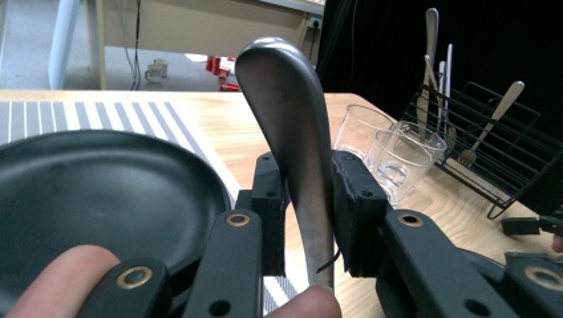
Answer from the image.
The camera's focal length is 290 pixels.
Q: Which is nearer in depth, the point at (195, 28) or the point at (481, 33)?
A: the point at (481, 33)
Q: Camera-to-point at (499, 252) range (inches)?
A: around 14.8 in
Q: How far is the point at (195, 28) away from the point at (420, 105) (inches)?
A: around 55.6 in
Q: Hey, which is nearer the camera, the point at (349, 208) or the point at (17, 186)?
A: the point at (349, 208)
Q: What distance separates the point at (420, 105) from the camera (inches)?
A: around 18.8 in
